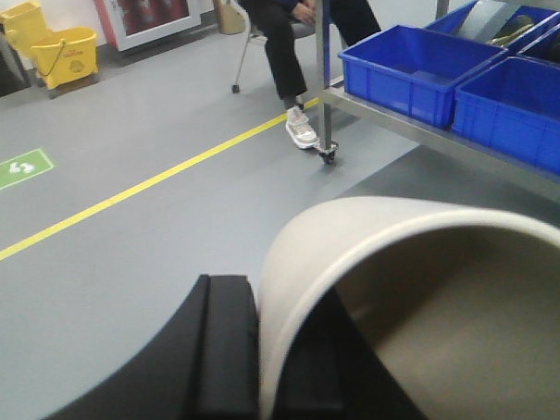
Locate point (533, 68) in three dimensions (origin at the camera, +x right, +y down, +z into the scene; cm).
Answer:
(80.2, -44.9, 147.5)

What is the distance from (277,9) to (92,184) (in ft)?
4.01

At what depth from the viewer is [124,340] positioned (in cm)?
144.3

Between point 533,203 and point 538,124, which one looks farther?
point 533,203

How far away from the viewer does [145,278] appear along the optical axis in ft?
5.37

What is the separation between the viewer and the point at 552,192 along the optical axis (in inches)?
49.48

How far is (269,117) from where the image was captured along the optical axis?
97.85 inches

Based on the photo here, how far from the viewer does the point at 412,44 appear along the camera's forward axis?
1.80 metres

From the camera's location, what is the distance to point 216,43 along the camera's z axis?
3.47m

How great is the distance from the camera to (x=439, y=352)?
15.0 cm

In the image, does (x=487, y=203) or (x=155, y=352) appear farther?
(x=487, y=203)

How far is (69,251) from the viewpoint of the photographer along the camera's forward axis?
178.7 cm

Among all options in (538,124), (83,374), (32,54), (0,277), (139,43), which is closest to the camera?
(538,124)

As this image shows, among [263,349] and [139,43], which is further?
[139,43]

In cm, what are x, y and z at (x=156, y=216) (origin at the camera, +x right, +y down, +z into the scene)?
(-51.4, 2.4, 190.3)

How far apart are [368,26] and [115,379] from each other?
2615 millimetres

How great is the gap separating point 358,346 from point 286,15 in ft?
7.61

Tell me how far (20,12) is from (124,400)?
11.035 ft

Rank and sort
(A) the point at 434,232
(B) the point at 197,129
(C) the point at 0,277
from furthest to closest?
(B) the point at 197,129
(C) the point at 0,277
(A) the point at 434,232

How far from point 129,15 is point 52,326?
8.077 feet

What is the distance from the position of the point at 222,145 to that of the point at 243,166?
0.777 ft

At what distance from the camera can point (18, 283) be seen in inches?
66.12

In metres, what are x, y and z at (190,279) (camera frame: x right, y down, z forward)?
(-0.314, 0.244, 1.609)
